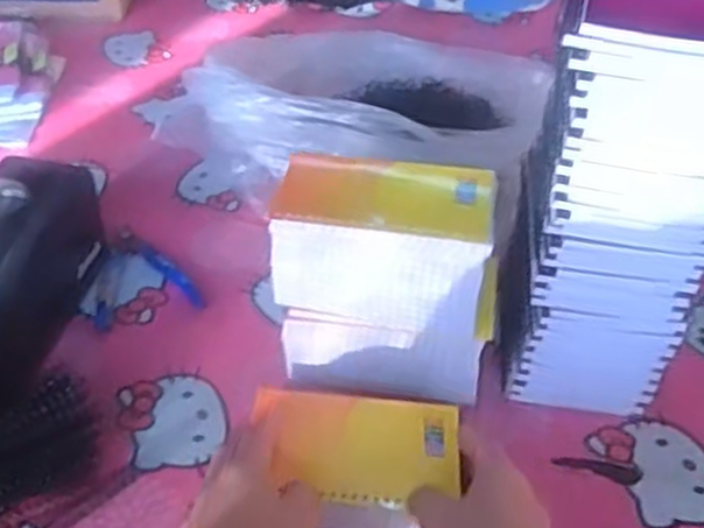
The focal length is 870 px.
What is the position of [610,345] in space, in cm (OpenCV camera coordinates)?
(16.4, 5.2, 57.9)

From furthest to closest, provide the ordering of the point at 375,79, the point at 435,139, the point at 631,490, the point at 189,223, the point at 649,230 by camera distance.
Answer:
the point at 375,79 → the point at 189,223 → the point at 435,139 → the point at 631,490 → the point at 649,230

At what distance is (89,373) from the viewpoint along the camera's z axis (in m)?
0.616

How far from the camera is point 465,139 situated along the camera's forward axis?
2.256 ft

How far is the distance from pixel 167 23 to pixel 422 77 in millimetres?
346

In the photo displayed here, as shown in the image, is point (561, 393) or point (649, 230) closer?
point (649, 230)

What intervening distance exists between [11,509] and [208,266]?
25.7 centimetres

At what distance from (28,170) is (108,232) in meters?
0.101

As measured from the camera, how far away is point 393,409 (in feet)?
1.904

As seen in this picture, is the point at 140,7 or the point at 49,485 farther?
the point at 140,7

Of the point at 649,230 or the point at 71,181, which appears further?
the point at 71,181

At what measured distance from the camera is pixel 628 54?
1.419ft

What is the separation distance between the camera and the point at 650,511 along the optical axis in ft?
1.853

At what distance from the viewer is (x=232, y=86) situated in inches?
27.96

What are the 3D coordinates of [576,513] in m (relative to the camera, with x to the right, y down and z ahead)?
(0.137, 0.154, 0.559)

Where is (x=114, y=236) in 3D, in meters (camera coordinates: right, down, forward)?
(-0.202, -0.024, 0.727)

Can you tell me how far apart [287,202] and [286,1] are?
23.36 inches

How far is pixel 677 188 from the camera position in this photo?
0.486 m

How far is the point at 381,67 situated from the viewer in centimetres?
89.1

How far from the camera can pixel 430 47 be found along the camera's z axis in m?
0.939

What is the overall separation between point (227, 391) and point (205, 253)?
15.2 centimetres

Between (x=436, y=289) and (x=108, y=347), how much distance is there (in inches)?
10.15

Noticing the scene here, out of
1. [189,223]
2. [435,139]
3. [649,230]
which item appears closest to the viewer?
[649,230]
